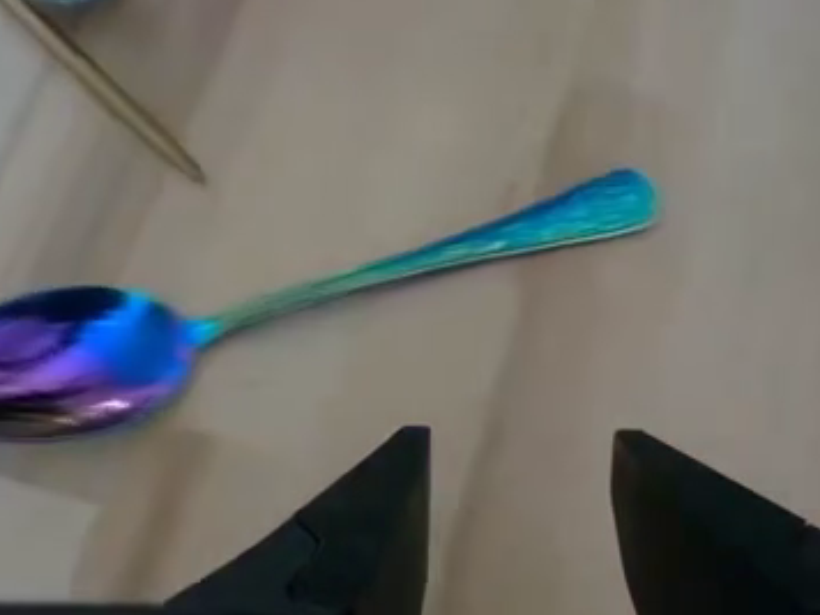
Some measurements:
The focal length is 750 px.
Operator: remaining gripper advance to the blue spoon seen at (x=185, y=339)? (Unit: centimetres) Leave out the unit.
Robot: 9.3
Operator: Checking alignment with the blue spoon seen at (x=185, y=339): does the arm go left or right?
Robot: left
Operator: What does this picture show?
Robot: It shows a shiny blue, green and purple spoon on a light wood-grain surface, with a thin gold-toned pointed object at the upper left and two black gripper fingers at the bottom.
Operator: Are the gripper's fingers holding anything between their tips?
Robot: No, the gap between them is empty.
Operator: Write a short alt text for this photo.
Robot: An iridescent spoon lies on a pale wood-look surface in front of two dark gripper fingers.
